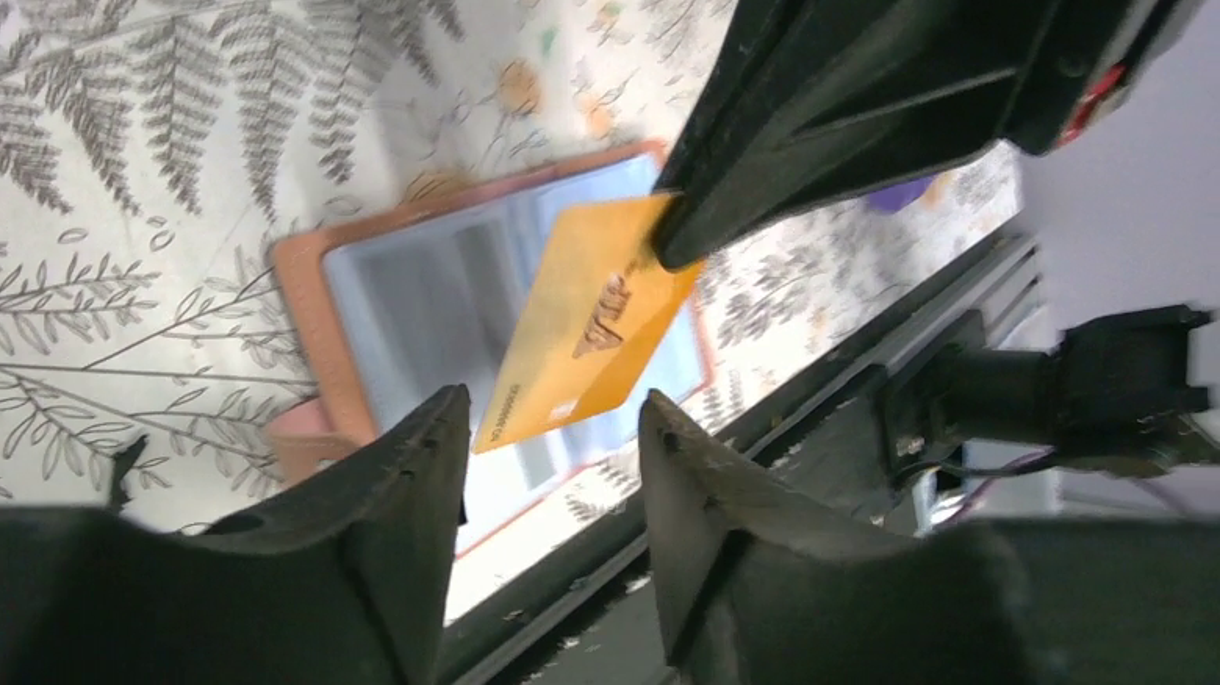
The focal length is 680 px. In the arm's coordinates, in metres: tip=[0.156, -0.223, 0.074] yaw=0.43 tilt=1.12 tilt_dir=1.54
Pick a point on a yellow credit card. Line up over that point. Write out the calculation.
Yellow credit card: at (590, 326)
Where the gripper would land: (503, 398)
Error right in the picture ≈ 0.015 m
Error up in the picture ≈ 0.017 m
Picture right, in the arm's axes = (cos(yaw), sin(yaw)) = (cos(0.43), sin(0.43)) = (0.909, 0.417)
Picture up, in the arm's axes = (-sin(yaw), cos(yaw)) = (-0.417, 0.909)
Move = error right × picture right + error up × picture up = 0.015 × (0.909, 0.417) + 0.017 × (-0.417, 0.909) = (0.007, 0.022) m
Goal = tip + move = (0.156, -0.223) + (0.007, 0.022) = (0.163, -0.201) m
Length of the move = √(0.007² + 0.022²) = 0.023 m
Lined up to begin with (within 0.02 m)? 0.023 ≥ 0.02, so no
